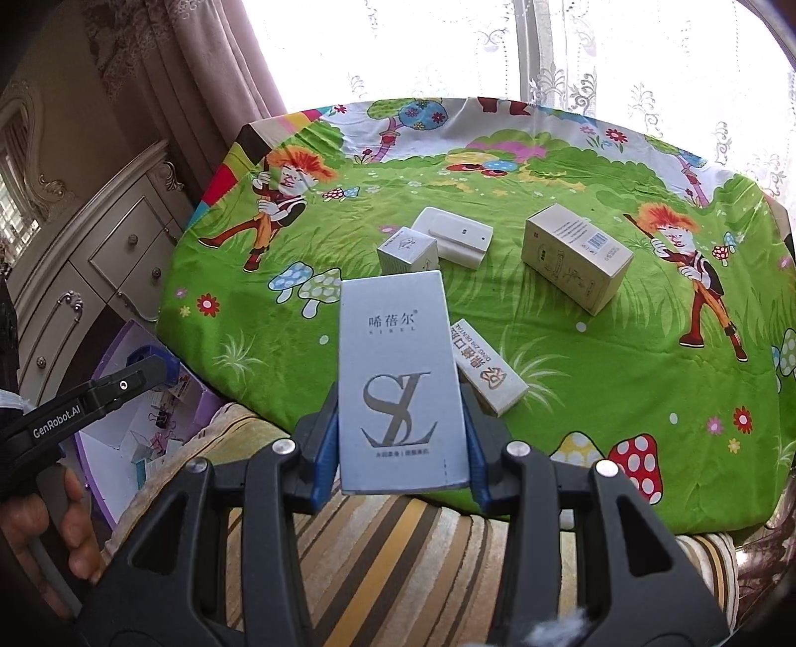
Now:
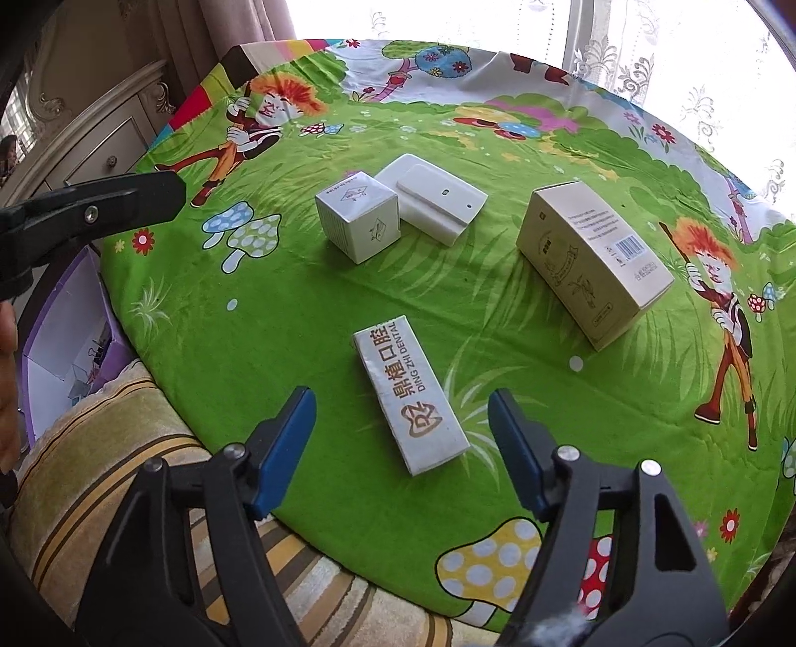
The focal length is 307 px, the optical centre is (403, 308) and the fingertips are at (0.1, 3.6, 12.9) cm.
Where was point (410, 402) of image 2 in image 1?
[484, 369]
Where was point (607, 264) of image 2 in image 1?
[585, 256]
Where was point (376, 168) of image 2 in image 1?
[403, 221]
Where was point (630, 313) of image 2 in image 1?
[606, 282]
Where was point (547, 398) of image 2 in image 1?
[567, 353]
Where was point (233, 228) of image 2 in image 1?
[298, 283]
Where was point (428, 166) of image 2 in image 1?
[446, 214]
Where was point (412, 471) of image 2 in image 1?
[497, 411]
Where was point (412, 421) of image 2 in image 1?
[488, 380]
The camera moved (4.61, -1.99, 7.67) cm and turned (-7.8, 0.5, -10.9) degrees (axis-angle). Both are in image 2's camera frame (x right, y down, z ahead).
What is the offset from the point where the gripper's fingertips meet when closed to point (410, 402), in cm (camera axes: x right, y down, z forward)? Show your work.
In image 1: (484, 369)
Lens distortion: small
Corrected for the turn = (484, 369) rotated by (7.8, -0.5, 10.9) degrees = (471, 340)
Disparity in y = 340 − 402 = -62 px
Pixels from centre = 340 − 308 = 32 px
Depth = (focal length × move down − pixels from centre × move ahead) ÷ disparity = (307 × (-1.99) − 32 × 7.67) ÷ (-62) = (-610.93 − 245.44) ÷ (-62) = -856.37 ÷ (-62) = 13.8 cm
Right of the camera ≈ 0.3 cm
Down from the camera ≈ 4.4 cm
From the fingertips = (right, down, depth) − fingertips = (0.3, 4.4, 13.8) − (0.1, 3.6, 12.9) = (0.2, 0.8, 0.9) cm
If I closed now, would that point be between the fingertips? maybe
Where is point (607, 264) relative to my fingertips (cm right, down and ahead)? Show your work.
In image 1: (585, 256)
Lens distortion: too large to triangulate
Depth ≈ 13.3 cm
Right of the camera ≈ 10.7 cm
Down from the camera ≈ -2.3 cm
From the fingertips = (right, down, depth) − fingertips = (10.7, -2.3, 13.3) − (0.1, 3.6, 12.9) = (10.6, -5.9, 0.4) cm
If I closed now, would that point be between the fingertips? no
